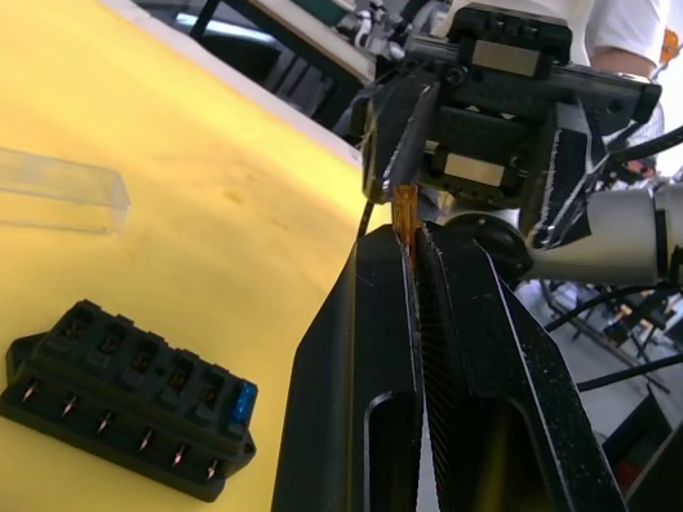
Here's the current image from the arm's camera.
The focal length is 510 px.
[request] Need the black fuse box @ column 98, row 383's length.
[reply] ~4.2 inches
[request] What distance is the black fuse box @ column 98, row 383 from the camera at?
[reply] ~7.5 inches
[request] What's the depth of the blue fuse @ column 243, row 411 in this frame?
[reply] ~8.3 inches
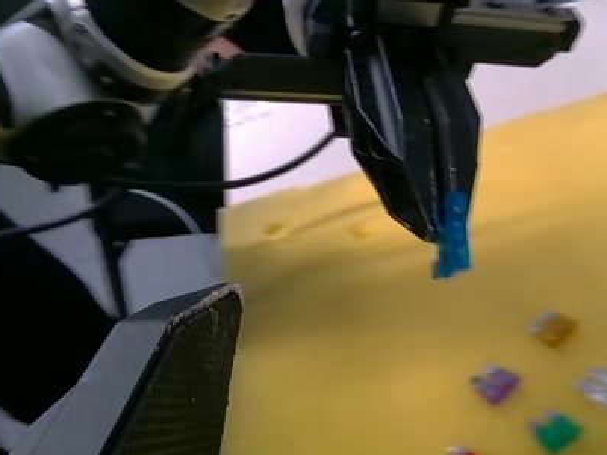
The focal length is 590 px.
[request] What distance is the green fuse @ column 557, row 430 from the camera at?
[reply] ~10.4 inches
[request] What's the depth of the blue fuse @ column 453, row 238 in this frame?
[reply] ~5.2 inches
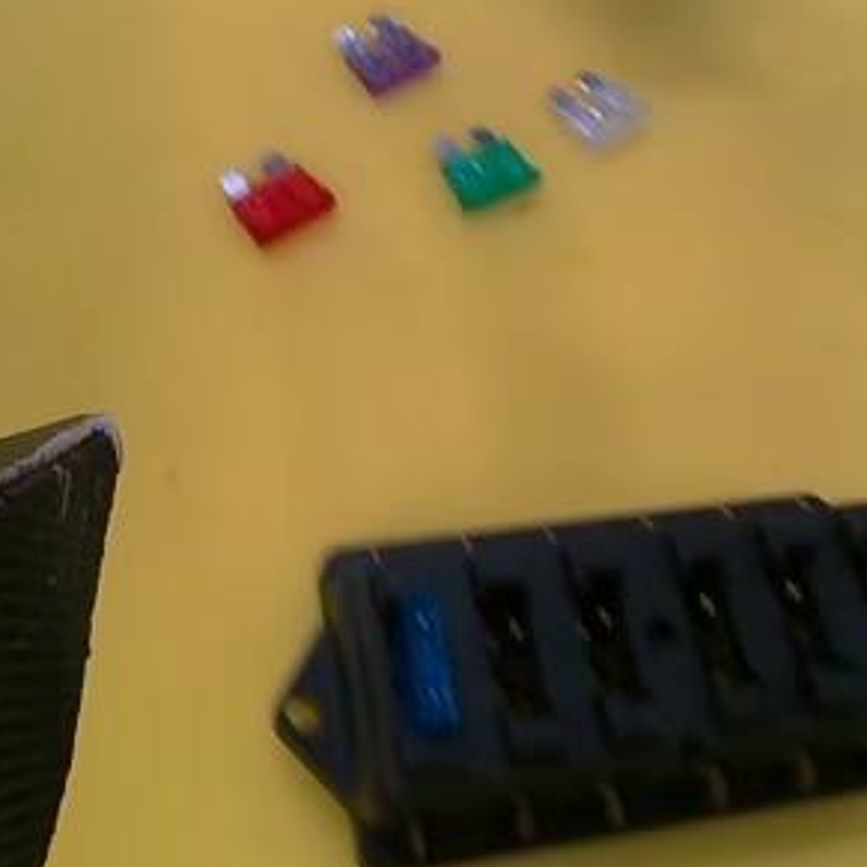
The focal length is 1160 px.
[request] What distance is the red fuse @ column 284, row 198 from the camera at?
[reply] ~9.2 inches
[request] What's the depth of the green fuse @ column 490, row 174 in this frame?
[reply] ~9.6 inches
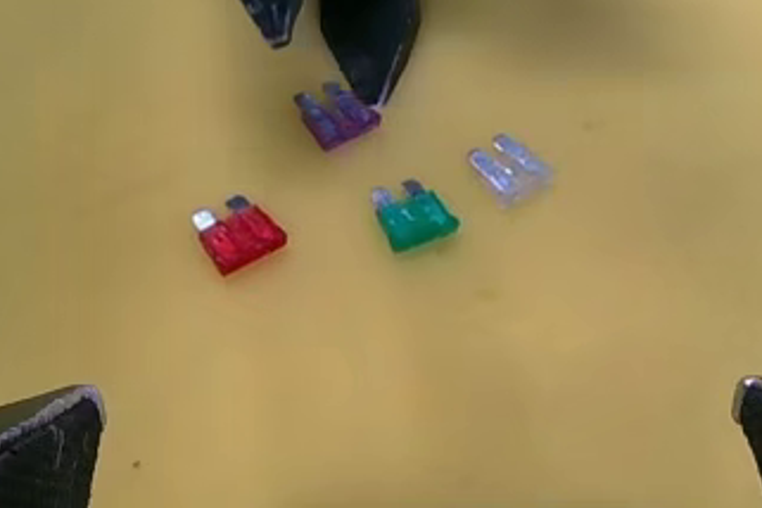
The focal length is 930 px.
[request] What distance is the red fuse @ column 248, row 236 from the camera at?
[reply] ~8.7 inches
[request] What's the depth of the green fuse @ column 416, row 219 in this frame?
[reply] ~9.0 inches
